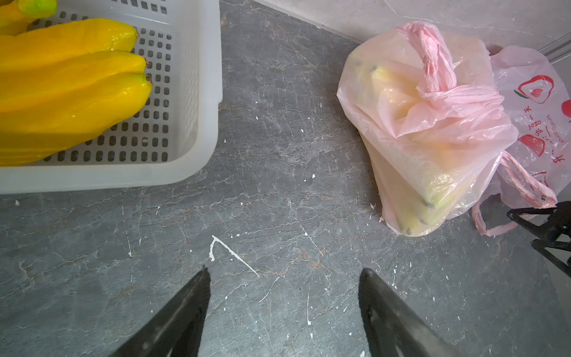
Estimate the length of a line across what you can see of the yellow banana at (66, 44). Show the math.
Actual size ≈ 2.9 cm
Edges: (63, 24), (69, 58)
Apparent size = sqrt((69 - 63)^2 + (58 - 24)^2) = 35 px
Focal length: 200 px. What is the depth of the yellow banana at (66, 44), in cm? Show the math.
Distance = focal length * actual size / apparent size = 200 * 2.9 / 35 = 16.6 cm
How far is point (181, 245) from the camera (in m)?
0.210
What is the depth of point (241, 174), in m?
0.255
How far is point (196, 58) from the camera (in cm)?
17.7
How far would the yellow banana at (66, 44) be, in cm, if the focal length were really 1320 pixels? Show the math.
Distance = focal length * actual size / apparent size = 1320 * 2.9 / 35 = 109.4 cm
